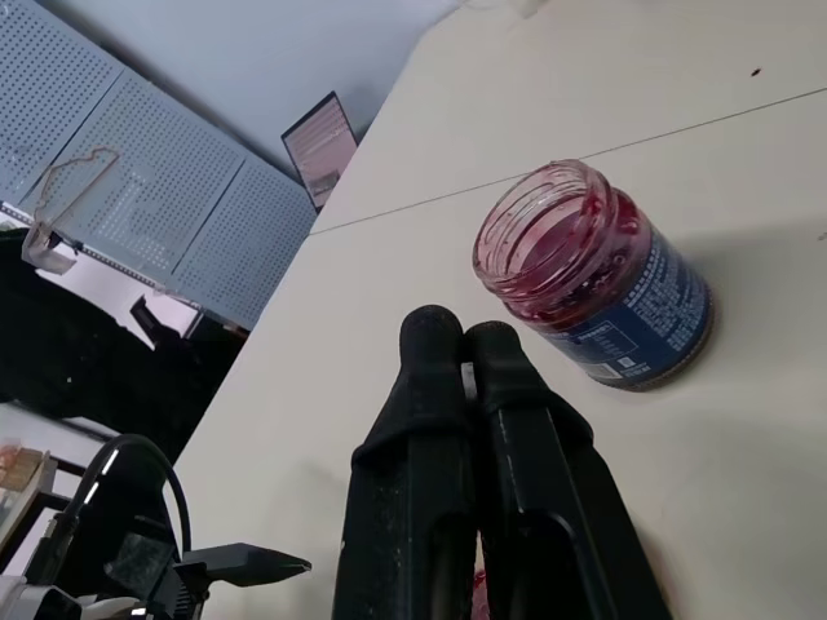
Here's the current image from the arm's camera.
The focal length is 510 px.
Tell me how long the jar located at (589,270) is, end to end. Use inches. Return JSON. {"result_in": 3.6}
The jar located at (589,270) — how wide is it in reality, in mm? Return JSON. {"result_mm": 52}
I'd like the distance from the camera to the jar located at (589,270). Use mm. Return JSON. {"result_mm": 158}
